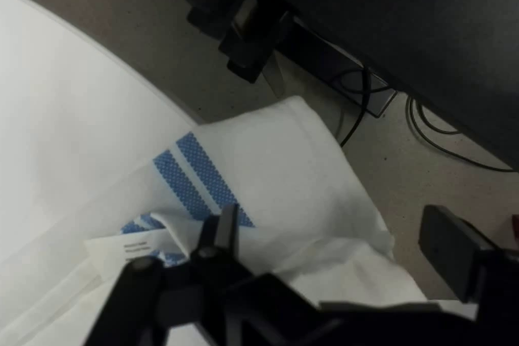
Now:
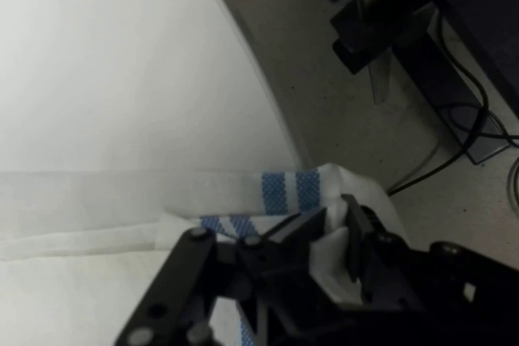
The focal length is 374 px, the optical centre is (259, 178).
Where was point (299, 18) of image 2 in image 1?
[179, 44]
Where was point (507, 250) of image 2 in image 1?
[430, 178]
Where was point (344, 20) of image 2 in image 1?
[230, 46]
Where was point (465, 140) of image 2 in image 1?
[361, 100]
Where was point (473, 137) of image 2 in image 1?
[366, 95]
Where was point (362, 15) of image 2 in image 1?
[242, 37]
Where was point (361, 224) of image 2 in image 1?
moved
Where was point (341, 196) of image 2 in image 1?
moved
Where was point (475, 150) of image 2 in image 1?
[373, 106]
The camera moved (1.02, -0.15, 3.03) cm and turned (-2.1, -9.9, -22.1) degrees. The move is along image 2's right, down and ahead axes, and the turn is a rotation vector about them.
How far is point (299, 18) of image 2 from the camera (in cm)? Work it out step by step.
Same point in image 1: (179, 44)
Lens distortion: small
With the camera's turn undone = (179, 44) rotated by (2.1, 9.9, 22.1) degrees = (301, 22)
Shift in y = 22 − 18 = 4 px, too small to triangulate
Estimated depth ≈ 89.7 cm
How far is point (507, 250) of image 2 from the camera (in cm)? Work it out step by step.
Same point in image 1: (430, 178)
Lens distortion: small
With the camera's turn undone = (430, 178) rotated by (2.1, 9.9, 22.1) degrees = (502, 248)
Shift in x = 502 − 507 = -5 px, too small to triangulate
Estimated depth ≈ 83.9 cm
